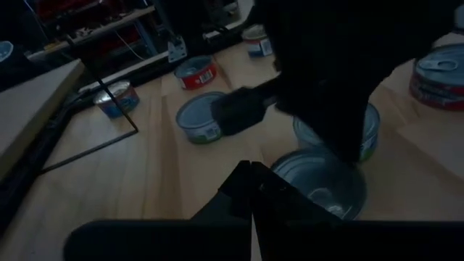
Centering the tool tip on the silver tin lid @ (193, 117) calls for a sideways translation of 7 cm left.
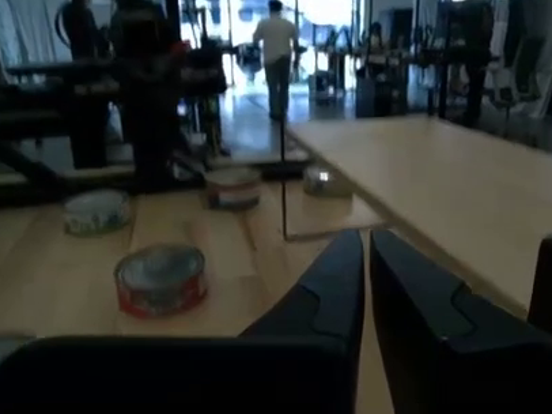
Centering the tool tip on the round pull-tab tin @ (158, 273) calls for a sideways translation of 17 cm left.
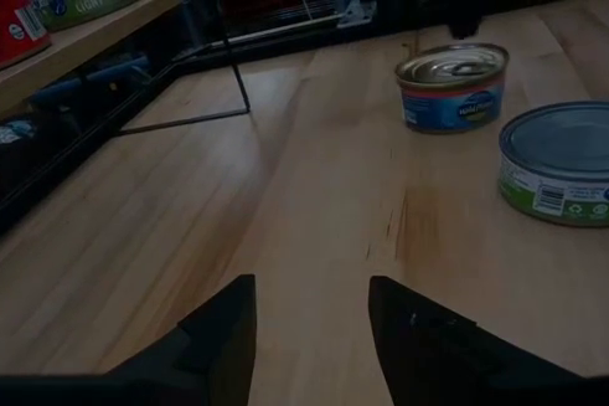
Centering the tool tip on the green-labelled tin @ (587, 150) calls for a sideways translation of 15 cm right.
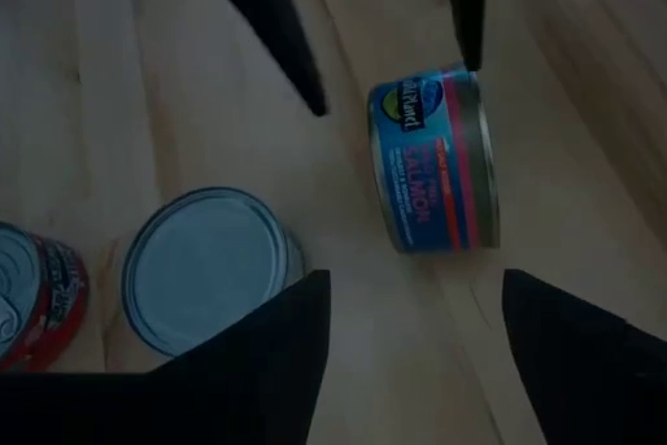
Centering the tool tip on the red-labelled tin @ (24, 278) calls for a sideways translation of 19 cm left.
